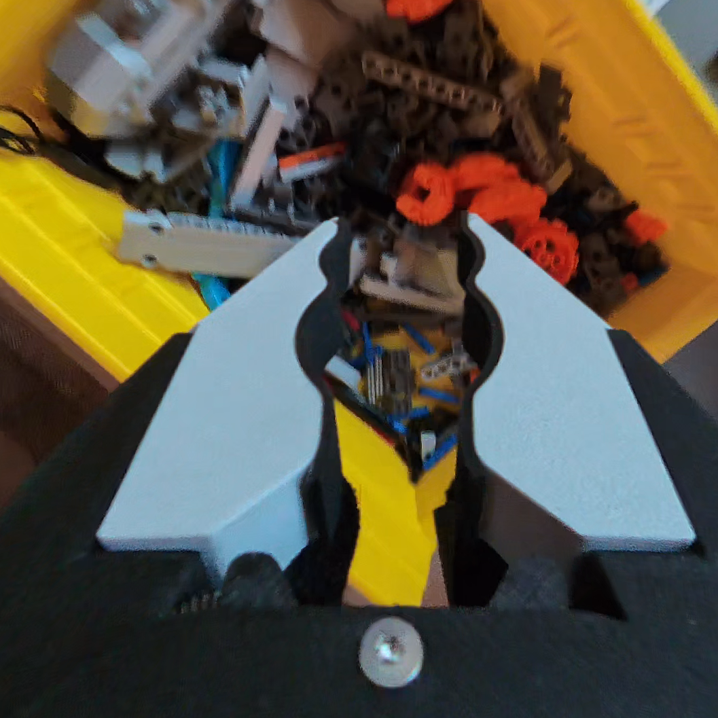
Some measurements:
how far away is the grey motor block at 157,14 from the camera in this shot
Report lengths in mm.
about 190 mm
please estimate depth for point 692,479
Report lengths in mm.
about 69 mm
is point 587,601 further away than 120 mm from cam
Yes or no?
no
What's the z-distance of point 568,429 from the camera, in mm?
about 76 mm
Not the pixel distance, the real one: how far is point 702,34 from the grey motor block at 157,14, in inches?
about 10 in
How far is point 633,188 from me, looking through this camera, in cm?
about 24 cm
